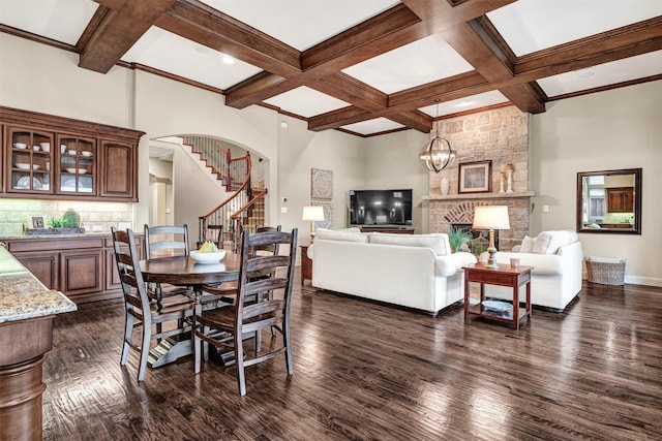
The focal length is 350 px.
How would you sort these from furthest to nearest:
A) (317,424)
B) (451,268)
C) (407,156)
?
(407,156), (451,268), (317,424)

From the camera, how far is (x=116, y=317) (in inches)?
147

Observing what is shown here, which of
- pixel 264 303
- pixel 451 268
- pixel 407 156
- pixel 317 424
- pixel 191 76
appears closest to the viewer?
pixel 317 424

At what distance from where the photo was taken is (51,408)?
2010mm

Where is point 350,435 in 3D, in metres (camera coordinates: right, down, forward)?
(0.10, 1.09, 1.79)

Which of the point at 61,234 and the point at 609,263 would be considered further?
the point at 609,263

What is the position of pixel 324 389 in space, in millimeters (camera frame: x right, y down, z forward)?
(-43, 1075, 2236)

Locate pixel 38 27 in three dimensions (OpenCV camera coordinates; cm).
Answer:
(-326, -216, 394)

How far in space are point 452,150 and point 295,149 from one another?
3.12 m

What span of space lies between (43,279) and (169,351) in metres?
2.42

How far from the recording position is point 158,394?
2174 mm

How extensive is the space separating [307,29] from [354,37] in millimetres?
526

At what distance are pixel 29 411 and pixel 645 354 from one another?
3.82 m

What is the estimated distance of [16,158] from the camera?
3.98 m

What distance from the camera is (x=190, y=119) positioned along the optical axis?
5.50 meters

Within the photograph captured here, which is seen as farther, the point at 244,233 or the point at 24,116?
the point at 24,116

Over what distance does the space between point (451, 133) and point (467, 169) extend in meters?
0.85

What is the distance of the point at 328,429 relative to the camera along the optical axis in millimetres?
1837

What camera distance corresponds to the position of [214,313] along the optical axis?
246 cm

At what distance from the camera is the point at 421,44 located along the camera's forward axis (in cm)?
426

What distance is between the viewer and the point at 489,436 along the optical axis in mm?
1769

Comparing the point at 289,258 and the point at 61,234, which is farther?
the point at 61,234

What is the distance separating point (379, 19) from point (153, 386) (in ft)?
12.4
